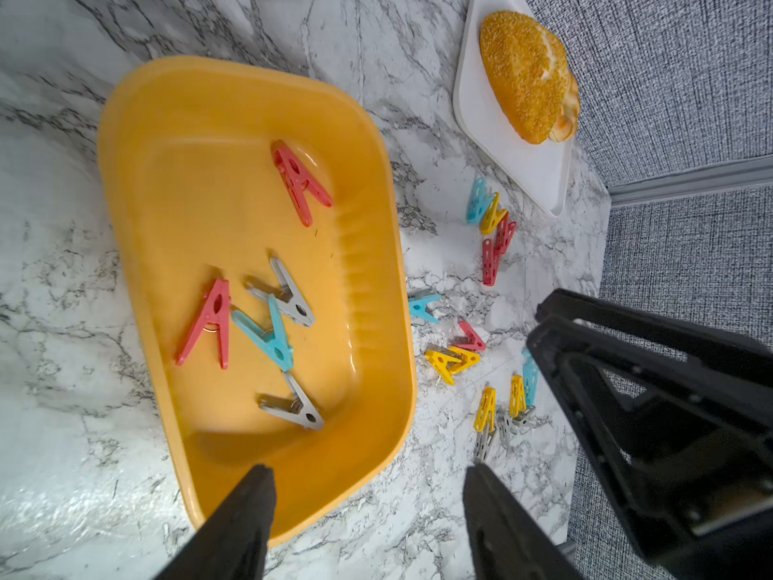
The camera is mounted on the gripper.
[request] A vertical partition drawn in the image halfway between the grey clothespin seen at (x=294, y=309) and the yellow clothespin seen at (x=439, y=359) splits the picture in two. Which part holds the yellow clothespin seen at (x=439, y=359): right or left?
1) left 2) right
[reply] 2) right
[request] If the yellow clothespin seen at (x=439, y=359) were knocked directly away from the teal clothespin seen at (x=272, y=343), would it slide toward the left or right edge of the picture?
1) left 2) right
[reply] 2) right
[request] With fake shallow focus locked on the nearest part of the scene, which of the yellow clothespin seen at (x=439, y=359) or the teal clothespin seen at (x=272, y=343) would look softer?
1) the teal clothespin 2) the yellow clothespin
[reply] 2) the yellow clothespin
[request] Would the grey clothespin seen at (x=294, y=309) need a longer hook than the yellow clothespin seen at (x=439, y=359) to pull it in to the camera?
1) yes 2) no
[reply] 2) no
